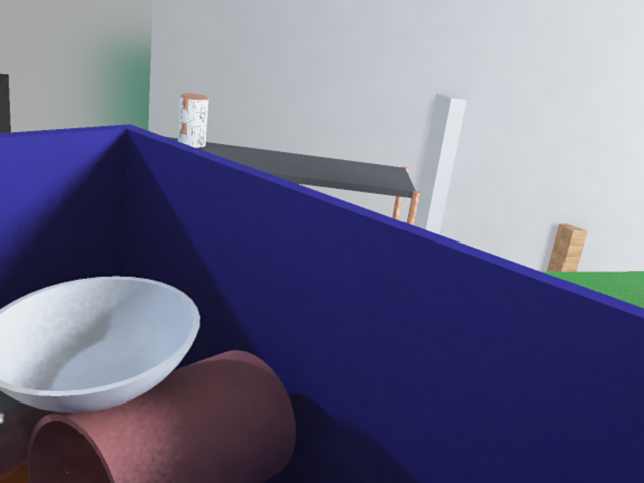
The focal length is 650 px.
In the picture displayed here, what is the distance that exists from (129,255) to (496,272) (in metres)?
0.273

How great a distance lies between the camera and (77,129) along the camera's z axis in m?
0.409

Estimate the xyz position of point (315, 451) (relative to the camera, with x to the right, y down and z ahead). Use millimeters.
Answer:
(-4, 121, 375)

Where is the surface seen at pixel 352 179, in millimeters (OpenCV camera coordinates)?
(70, -141, 1479)

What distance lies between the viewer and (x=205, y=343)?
1.377 feet

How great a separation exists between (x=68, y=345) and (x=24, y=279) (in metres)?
0.103

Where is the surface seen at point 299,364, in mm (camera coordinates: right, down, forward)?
(-13, 70, 369)

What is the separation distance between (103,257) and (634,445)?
341 mm

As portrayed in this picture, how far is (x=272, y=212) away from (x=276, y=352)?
83 millimetres

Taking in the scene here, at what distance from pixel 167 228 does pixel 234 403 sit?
142 millimetres

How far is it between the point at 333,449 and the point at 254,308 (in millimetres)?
92

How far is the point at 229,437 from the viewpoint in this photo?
31.4cm

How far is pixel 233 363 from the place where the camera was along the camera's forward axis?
35.0 centimetres

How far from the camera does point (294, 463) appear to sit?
388 millimetres

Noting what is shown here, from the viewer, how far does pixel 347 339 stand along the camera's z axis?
342 millimetres

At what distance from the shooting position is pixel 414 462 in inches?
12.99

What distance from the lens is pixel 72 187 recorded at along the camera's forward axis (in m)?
0.412

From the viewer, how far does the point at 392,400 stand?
0.331 metres
